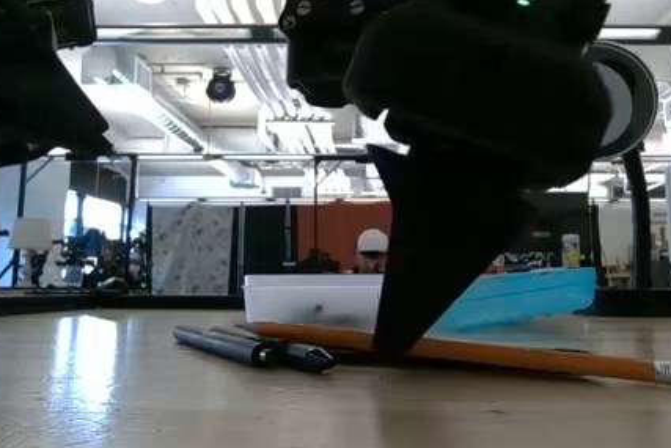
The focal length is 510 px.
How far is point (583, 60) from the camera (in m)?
0.111
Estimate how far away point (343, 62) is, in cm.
18.9
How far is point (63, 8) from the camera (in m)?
0.362
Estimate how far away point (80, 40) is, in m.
0.390
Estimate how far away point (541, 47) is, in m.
0.112
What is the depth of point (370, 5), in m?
0.169
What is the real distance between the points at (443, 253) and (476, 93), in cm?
7.6
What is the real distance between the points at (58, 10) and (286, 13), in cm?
27.1
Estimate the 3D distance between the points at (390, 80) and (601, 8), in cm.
10.3
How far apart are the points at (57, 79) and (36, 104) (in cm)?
2.0
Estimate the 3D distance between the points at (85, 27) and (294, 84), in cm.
27.5
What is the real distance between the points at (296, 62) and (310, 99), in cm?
3.5
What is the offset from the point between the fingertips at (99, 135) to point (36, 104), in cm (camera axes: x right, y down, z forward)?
-2.7, -1.5, -2.1
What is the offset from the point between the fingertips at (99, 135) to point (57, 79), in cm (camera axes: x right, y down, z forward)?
-1.8, -3.2, -1.6
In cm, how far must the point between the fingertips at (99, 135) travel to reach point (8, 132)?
6.4
